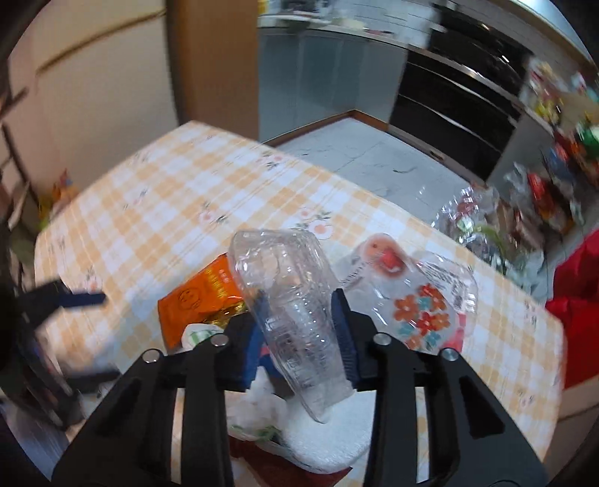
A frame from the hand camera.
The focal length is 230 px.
**Looking at this photo, what's the depth of the orange packet at pixel 202,295?
(1) 0.239 m
(2) 0.431 m**
(1)

**am i right that pixel 294,139 is further from camera than the white foam tray at pixel 325,430
(1) Yes
(2) No**
(1)

**Please report the distance between the lens and pixel 397,249.
(1) 0.477 m
(2) 0.266 m**
(2)

**Tell me the distance from the viewpoint to pixel 457,115.
(1) 1.142 m
(2) 2.376 m**
(1)

